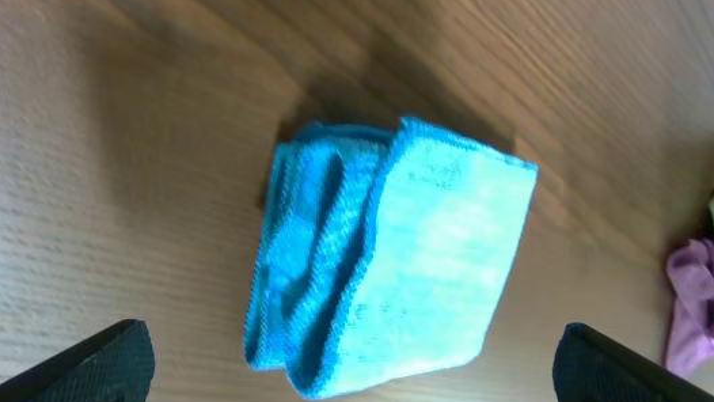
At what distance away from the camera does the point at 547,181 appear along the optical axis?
0.32 metres

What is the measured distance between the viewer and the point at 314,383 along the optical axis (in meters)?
0.17

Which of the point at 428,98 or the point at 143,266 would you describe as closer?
the point at 143,266

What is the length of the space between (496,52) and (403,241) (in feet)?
0.46

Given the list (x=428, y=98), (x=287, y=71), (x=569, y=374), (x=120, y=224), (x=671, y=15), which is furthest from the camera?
(x=671, y=15)

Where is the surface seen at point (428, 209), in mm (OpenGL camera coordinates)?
(31, -4, -191)

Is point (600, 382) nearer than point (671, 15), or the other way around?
point (600, 382)

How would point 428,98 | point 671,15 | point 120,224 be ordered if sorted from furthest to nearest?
point 671,15
point 428,98
point 120,224

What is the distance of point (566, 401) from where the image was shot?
0.301 feet

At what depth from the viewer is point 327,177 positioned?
0.17 meters

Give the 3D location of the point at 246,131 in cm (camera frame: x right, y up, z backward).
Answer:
(-4.7, 3.0, -18.6)

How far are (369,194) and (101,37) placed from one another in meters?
0.11

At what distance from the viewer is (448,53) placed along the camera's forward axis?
237mm

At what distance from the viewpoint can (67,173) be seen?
154 mm

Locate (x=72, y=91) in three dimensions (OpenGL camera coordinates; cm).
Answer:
(-9.8, 3.8, -14.8)

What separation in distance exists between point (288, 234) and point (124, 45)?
90 mm

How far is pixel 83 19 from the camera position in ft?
0.47

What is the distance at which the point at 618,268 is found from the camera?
0.42 metres

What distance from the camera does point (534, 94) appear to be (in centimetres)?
28.5

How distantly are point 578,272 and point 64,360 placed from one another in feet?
1.26

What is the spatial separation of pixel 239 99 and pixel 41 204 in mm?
81

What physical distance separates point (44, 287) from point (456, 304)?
7.04 inches

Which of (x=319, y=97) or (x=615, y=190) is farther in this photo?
(x=615, y=190)
